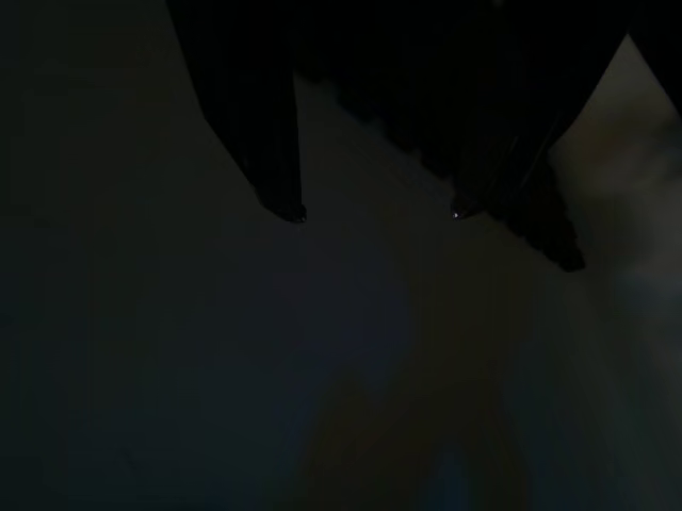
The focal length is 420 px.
Has point x=486, y=202 got more than 5.5 cm of space between it and the camera?
A) Yes
B) No

A)

Estimate how far from the lens point x=471, y=199 is.
A) 9.7 cm
B) 5.6 cm
C) 3.3 cm

A)

Please tell me the depth of point x=289, y=211 as seen from the camera.
A) 20.6 cm
B) 10.5 cm
C) 78.8 cm
D) 40.3 cm

B)

